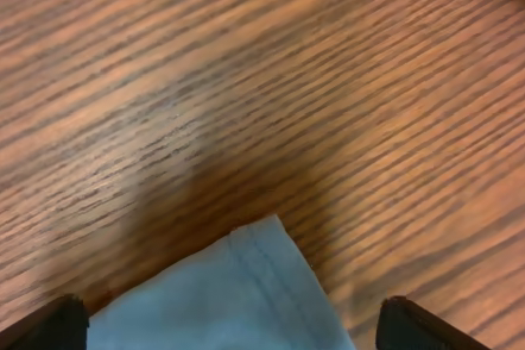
Aiming the tool tip at the blue cloth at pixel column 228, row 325 without moving forward requires 0.1cm to the left and 1.8cm down.
Looking down the gripper's axis, the fingertips are behind the blue cloth by 1.4cm.
